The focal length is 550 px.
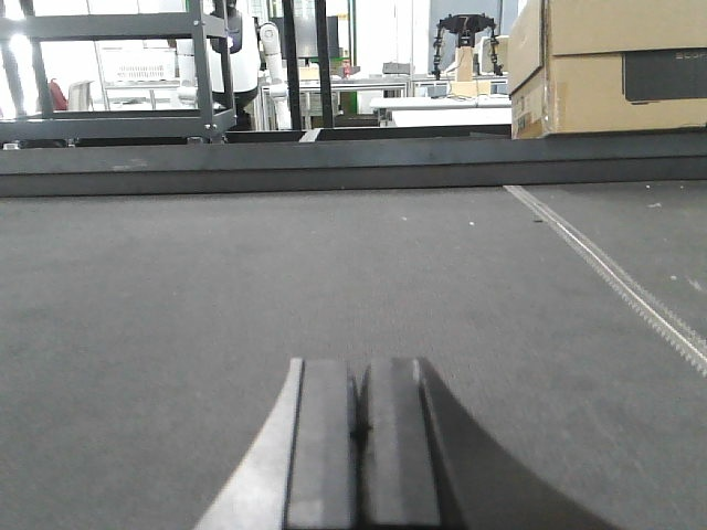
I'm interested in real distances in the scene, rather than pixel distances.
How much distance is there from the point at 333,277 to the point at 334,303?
0.062 metres

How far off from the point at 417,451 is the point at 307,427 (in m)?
0.019

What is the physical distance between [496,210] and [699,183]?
1.172 ft

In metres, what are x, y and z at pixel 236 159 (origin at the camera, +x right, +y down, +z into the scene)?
(-0.195, -0.147, 0.918)

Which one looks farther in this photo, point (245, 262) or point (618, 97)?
point (618, 97)

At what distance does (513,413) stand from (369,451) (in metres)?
0.295

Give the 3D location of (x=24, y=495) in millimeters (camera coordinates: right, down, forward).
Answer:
(-181, 137, 303)

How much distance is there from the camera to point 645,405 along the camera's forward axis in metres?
0.358

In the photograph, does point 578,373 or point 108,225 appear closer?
point 578,373

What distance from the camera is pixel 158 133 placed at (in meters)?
1.598

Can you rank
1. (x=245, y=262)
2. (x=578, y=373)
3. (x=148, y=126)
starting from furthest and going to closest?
(x=148, y=126) → (x=245, y=262) → (x=578, y=373)

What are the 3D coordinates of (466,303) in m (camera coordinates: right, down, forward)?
(0.106, 0.053, 0.511)

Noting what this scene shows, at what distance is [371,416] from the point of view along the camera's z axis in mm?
94

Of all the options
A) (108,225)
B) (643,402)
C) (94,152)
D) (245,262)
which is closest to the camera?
(643,402)

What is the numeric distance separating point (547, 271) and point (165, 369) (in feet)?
1.264

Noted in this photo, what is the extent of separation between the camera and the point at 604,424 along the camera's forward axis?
1.120ft

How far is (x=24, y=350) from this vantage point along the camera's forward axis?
1.498ft

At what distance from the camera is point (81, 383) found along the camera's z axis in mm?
406

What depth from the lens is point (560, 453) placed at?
0.319 meters

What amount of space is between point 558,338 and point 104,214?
2.244 feet

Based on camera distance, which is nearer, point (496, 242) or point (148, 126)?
point (496, 242)

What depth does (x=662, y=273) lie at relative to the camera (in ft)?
1.832

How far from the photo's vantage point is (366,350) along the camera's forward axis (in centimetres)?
43.7
